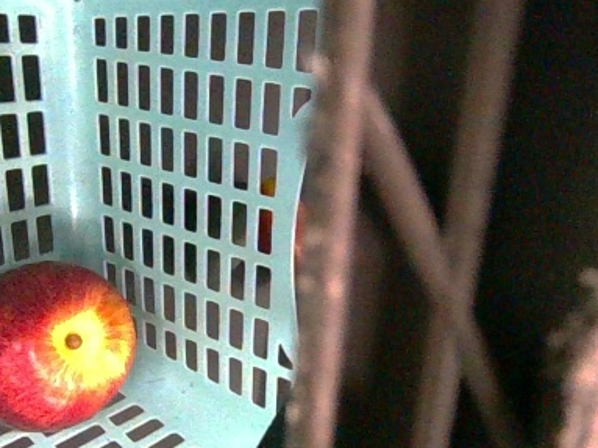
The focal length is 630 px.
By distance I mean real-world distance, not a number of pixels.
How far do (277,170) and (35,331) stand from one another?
0.124 m

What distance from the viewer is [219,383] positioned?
31.4cm

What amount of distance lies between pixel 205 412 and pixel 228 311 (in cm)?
5.7

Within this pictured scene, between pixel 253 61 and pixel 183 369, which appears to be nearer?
pixel 253 61

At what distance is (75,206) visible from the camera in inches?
13.16

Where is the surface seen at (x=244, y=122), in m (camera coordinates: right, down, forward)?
(-0.023, -0.042, 0.262)

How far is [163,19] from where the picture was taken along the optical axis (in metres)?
0.273

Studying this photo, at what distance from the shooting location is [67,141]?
32.1cm

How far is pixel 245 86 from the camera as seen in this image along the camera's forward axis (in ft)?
0.845

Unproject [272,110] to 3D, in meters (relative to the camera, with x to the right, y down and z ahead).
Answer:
(-0.010, -0.045, 0.251)

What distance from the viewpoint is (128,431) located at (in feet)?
0.989

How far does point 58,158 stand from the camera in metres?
0.321

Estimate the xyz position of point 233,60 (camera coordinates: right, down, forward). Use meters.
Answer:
(-0.027, -0.067, 0.258)

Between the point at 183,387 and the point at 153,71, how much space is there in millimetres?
159

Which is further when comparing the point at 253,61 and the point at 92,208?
the point at 92,208

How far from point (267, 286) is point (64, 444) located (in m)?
0.125

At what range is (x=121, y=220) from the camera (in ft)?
1.068

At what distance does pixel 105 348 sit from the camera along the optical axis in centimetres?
28.8

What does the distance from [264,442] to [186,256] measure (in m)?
0.224
